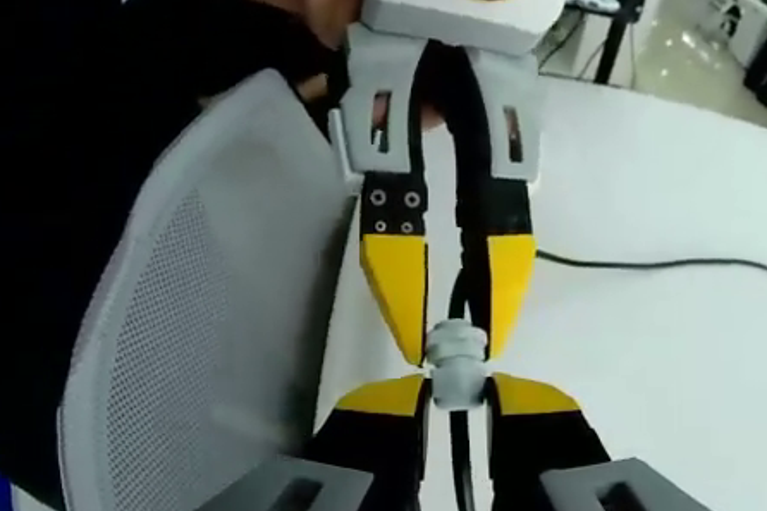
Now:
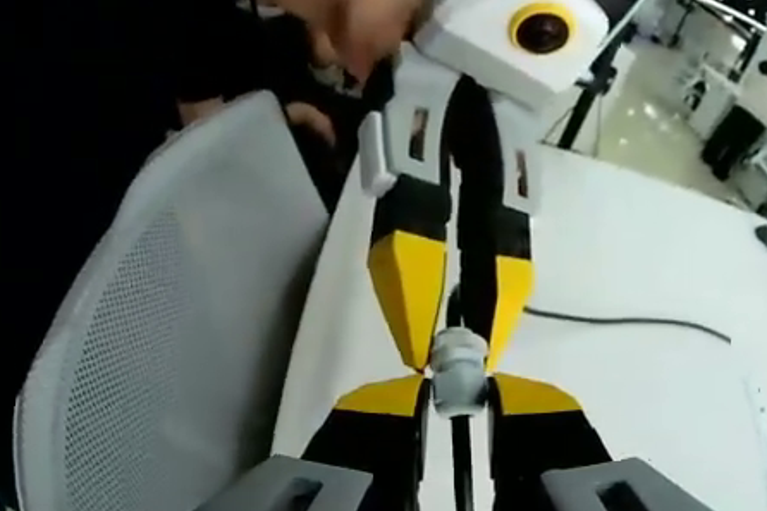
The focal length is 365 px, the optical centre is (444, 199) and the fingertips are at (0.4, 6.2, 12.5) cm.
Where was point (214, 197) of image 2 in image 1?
[232, 185]
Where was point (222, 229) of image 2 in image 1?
[247, 215]
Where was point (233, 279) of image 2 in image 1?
[263, 261]
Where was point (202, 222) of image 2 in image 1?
[224, 213]
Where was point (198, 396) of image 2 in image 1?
[244, 379]
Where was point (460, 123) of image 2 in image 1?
[441, 88]
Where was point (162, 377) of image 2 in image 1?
[203, 369]
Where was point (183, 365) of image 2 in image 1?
[223, 353]
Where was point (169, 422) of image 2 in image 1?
[217, 410]
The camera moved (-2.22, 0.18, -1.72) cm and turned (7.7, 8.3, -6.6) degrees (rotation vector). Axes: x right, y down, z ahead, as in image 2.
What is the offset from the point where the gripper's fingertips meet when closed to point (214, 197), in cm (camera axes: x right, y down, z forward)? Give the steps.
Match in image 1: (232, 185)
Lens distortion: too large to triangulate
Estimated depth: about 25.0 cm
Right of the camera: about -18.5 cm
Down from the camera: about -0.2 cm
From the fingertips = (right, down, depth) - fingertips = (-18.5, -0.2, 25.0) - (0.4, 6.2, 12.5) = (-18.9, -6.4, 12.5) cm
Between the fingers? no
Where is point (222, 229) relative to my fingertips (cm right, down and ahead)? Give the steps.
Match in image 1: (247, 215)
Lens distortion: too large to triangulate
Estimated depth: about 25.8 cm
Right of the camera: about -18.2 cm
Down from the camera: about 2.4 cm
From the fingertips = (right, down, depth) - fingertips = (-18.2, 2.4, 25.8) - (0.4, 6.2, 12.5) = (-18.6, -3.8, 13.3) cm
Between the fingers? no
